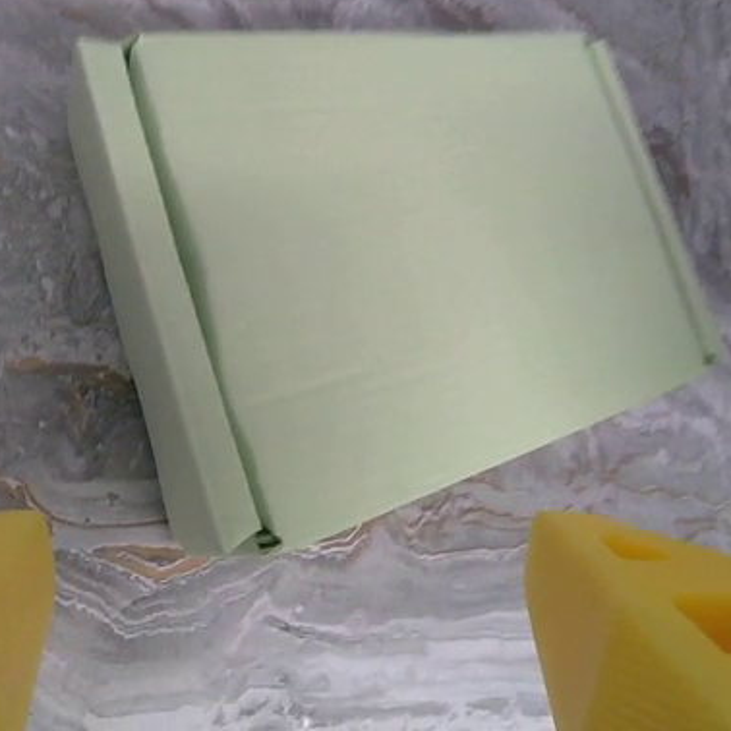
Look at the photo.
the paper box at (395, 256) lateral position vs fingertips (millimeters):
right 23
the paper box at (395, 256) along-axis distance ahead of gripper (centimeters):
8
